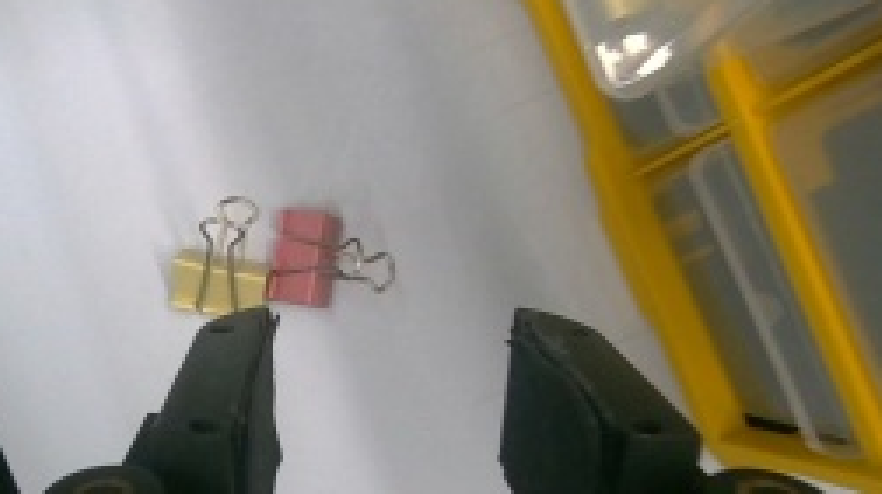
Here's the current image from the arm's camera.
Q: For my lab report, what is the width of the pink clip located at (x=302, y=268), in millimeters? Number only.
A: 28
